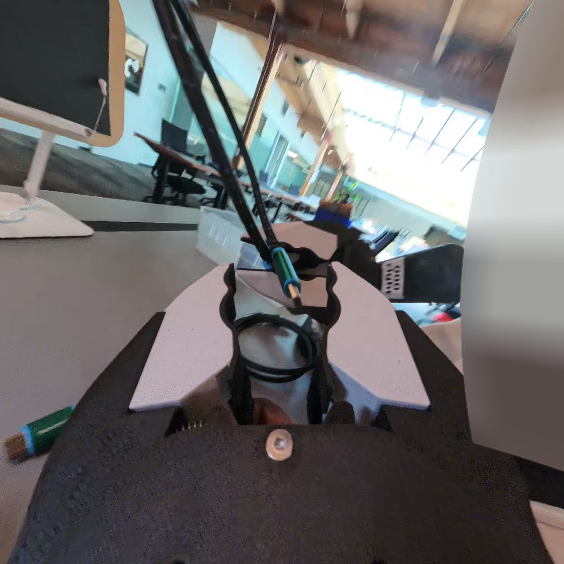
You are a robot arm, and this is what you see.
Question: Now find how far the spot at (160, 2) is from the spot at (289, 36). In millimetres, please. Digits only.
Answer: 5433

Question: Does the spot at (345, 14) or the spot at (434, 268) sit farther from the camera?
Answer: spot at (345, 14)

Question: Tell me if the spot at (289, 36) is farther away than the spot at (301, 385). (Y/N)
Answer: Y

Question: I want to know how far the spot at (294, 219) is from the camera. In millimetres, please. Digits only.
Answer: 3660

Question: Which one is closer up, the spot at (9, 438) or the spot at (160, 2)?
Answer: spot at (160, 2)

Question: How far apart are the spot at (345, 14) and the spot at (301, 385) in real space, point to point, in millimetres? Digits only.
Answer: 5112

